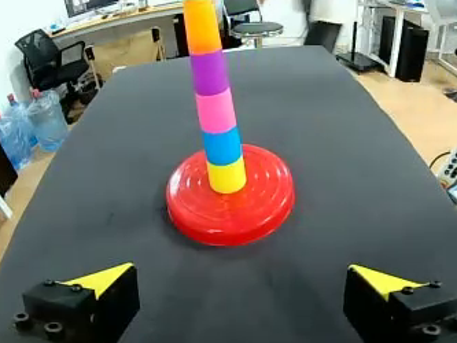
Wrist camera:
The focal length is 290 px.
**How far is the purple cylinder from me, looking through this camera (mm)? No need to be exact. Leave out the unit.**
271

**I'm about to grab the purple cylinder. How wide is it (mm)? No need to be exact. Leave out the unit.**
34

